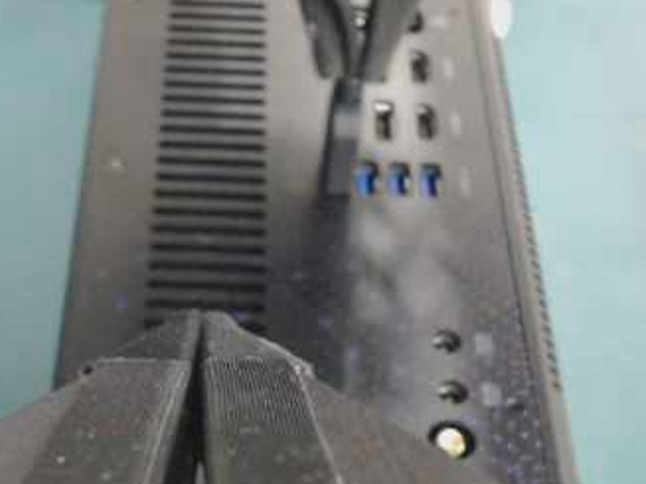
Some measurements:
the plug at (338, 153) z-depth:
33 cm
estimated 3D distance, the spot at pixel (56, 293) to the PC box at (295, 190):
25 cm
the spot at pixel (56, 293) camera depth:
56 cm
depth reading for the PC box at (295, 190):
34 cm
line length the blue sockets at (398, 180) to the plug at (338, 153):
3 cm
